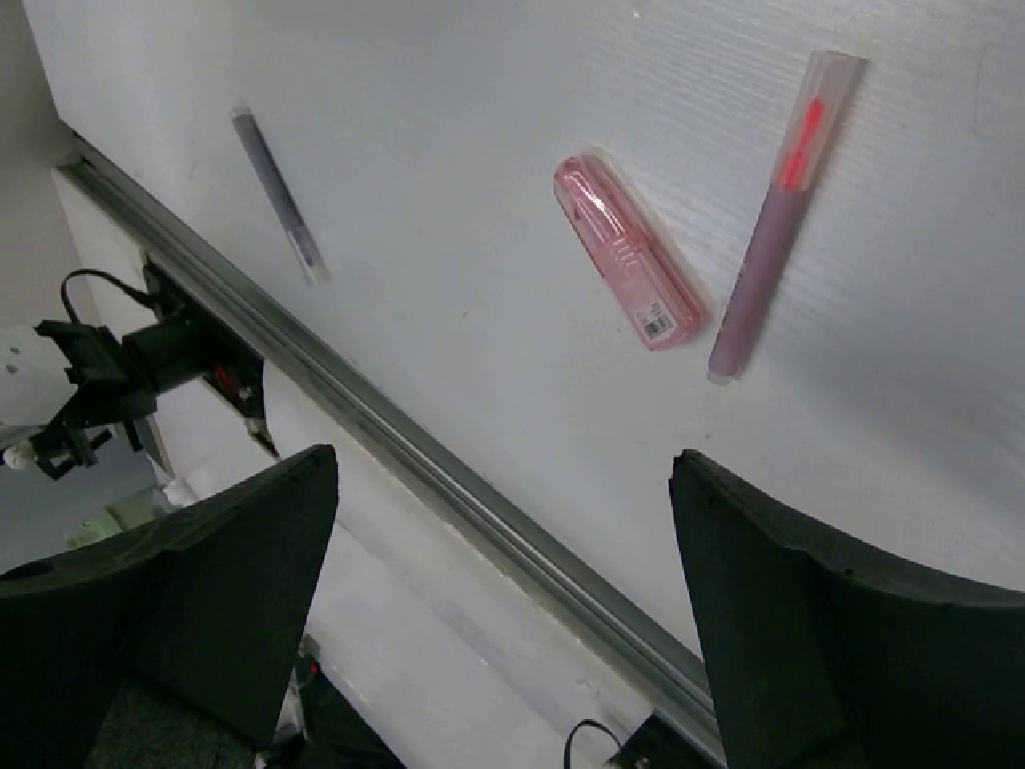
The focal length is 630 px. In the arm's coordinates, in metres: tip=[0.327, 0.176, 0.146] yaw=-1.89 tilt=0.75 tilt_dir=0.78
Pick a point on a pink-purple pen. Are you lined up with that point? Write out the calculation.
Pink-purple pen: pixel (775, 215)
Going straight down, the gripper lands at: (727, 297)
Offset right in the picture: about 0.011 m
Offset up in the picture: about 0.032 m
Picture right, in the arm's axes = (cos(yaw), sin(yaw)) = (cos(-1.89), sin(-1.89)) = (-0.314, -0.949)
Picture up, in the arm's axes = (-sin(yaw), cos(yaw)) = (0.949, -0.314)
Move = offset right * picture right + offset up * picture up = 0.011 * (-0.314, -0.949) + 0.032 * (0.949, -0.314) = (0.027, -0.020) m
New position = tip + move = (0.327, 0.176) + (0.027, -0.020) = (0.354, 0.156) m
Length of the move = sqrt(0.027^2 + (-0.020)^2) = 0.034 m
Lined up (within 0.02 m)? 0.034 >= 0.02, so no
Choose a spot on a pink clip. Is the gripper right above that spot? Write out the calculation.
Pink clip: pixel (628, 252)
Going straight down, the gripper lands at: (727, 297)
Offset right in the picture: about -0.041 m
Offset up in the picture: about 0.009 m
Picture right, in the arm's axes = (cos(yaw), sin(yaw)) = (cos(-1.89), sin(-1.89)) = (-0.314, -0.949)
Picture up, in the arm's axes = (-sin(yaw), cos(yaw)) = (0.949, -0.314)
Move = offset right * picture right + offset up * picture up = -0.041 * (-0.314, -0.949) + 0.009 * (0.949, -0.314) = (0.021, 0.036) m
New position = tip + move = (0.327, 0.176) + (0.021, 0.036) = (0.348, 0.212) m
Length of the move = sqrt(0.021^2 + 0.036^2) = 0.042 m
Lined up (within 0.02 m)? 0.042 >= 0.02, so no
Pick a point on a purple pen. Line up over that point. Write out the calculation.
Purple pen: pixel (276, 191)
Going straight down, the gripper lands at: (727, 297)
Offset right in the picture: about -0.306 m
Offset up in the picture: about -0.013 m (measured in the arm's xy plane; from this camera angle, the point appears above the landing spot)
Picture right, in the arm's axes = (cos(yaw), sin(yaw)) = (cos(-1.89), sin(-1.89)) = (-0.314, -0.949)
Picture up, in the arm's axes = (-sin(yaw), cos(yaw)) = (0.949, -0.314)
Move = offset right * picture right + offset up * picture up = -0.306 * (-0.314, -0.949) + (-0.013) * (0.949, -0.314) = (0.084, 0.294) m
New position = tip + move = (0.327, 0.176) + (0.084, 0.294) = (0.411, 0.470) m
Length of the move = sqrt(0.084^2 + 0.294^2) = 0.306 m
Lined up before moving (within 0.02 m)? 0.306 >= 0.02, so no
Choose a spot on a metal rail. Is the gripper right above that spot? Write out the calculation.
Metal rail: pixel (465, 495)
Going straight down, the gripper lands at: (727, 297)
Offset right in the picture: about -0.164 m
Offset up in the picture: about -0.199 m
Picture right, in the arm's axes = (cos(yaw), sin(yaw)) = (cos(-1.89), sin(-1.89)) = (-0.314, -0.949)
Picture up, in the arm's axes = (-sin(yaw), cos(yaw)) = (0.949, -0.314)
Move = offset right * picture right + offset up * picture up = -0.164 * (-0.314, -0.949) + (-0.199) * (0.949, -0.314) = (-0.137, 0.218) m
New position = tip + move = (0.327, 0.176) + (-0.137, 0.218) = (0.190, 0.394) m
Length of the move = sqrt((-0.137)^2 + 0.218^2) = 0.257 m
Lined up (within 0.02 m)? 0.257 >= 0.02, so no
